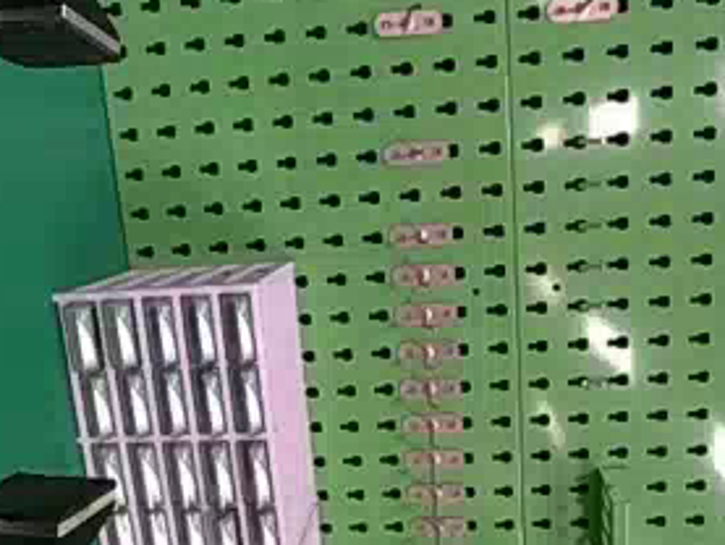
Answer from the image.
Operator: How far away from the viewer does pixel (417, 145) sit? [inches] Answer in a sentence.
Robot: Measured from the camera, pixel (417, 145) is 26.7 inches away.
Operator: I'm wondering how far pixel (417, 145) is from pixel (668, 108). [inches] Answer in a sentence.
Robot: The vector from pixel (668, 108) to pixel (417, 145) has a length of 11.6 inches.
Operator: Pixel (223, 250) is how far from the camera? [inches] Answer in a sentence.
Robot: Pixel (223, 250) sits 29.5 inches from the camera.
